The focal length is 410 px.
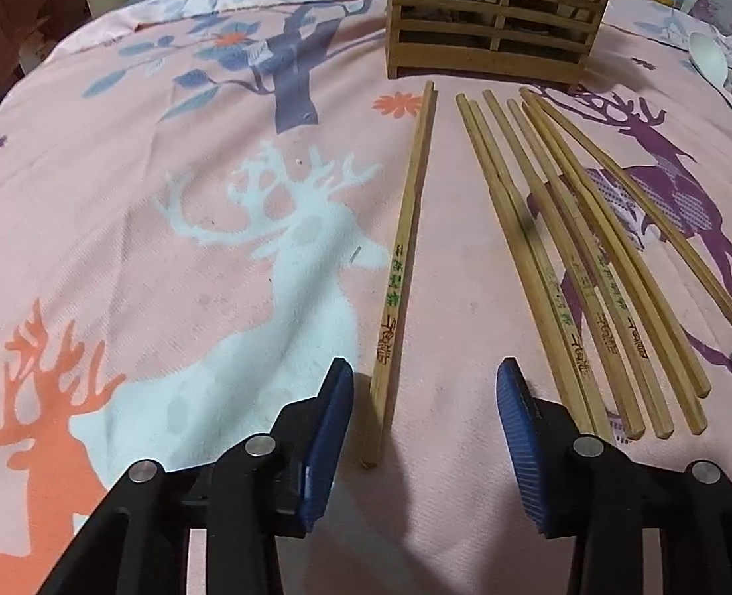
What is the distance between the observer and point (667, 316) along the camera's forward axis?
0.141 m

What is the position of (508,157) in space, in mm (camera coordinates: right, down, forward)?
(73, -73, 194)

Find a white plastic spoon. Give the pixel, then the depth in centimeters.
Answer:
(715, 69), 29.7 centimeters

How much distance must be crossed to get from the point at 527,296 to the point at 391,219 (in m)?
0.064

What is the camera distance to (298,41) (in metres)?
0.251

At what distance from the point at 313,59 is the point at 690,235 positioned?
0.261m

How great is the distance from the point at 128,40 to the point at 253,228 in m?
0.330

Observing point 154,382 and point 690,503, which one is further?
point 154,382

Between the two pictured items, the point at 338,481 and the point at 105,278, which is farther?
the point at 105,278

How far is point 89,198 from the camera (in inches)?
6.84

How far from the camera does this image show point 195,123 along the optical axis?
0.665ft

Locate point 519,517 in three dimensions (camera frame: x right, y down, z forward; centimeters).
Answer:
(4.5, 7.0, 10.7)

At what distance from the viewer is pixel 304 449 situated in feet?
0.267

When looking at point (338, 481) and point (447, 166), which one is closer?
point (338, 481)

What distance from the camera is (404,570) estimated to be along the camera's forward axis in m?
0.100

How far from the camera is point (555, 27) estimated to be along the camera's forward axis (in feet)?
0.683

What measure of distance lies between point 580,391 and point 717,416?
72 mm

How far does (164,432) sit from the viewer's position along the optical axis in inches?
4.70
